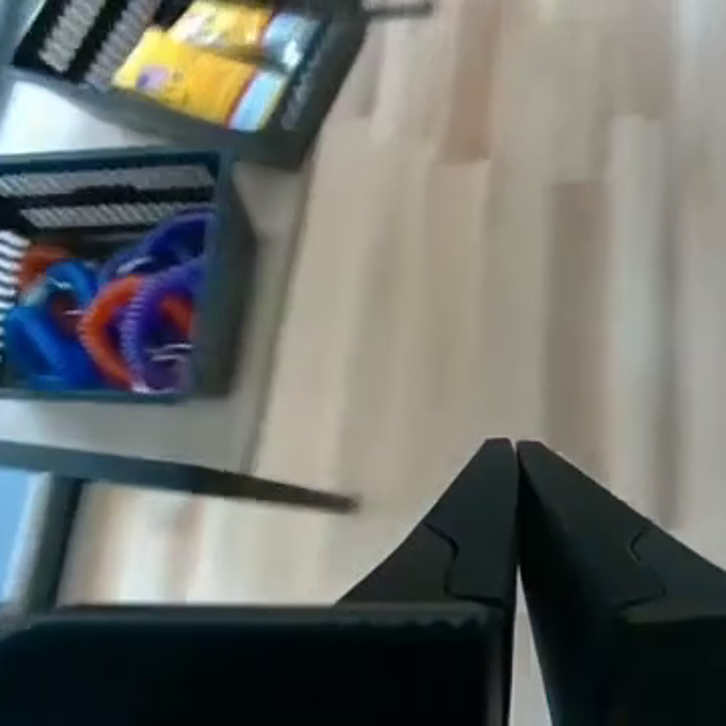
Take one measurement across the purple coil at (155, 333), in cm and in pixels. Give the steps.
Actual size ≈ 5.2 cm
Edge pixels: (145, 387), (168, 270)
Size in pixels = √((168 - 145)² + (387 - 270)²) = 119 px
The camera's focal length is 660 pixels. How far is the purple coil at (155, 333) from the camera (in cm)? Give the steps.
Depth = focal length · actual size / size in pixels = 660 · 5.2 / 119 = 28.8 cm
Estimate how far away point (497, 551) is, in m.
0.069
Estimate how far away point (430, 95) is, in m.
0.490
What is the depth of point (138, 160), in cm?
29.9
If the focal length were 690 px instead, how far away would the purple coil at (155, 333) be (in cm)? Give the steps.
Depth = focal length · actual size / size in pixels = 690 · 5.2 / 119 = 30.2 cm
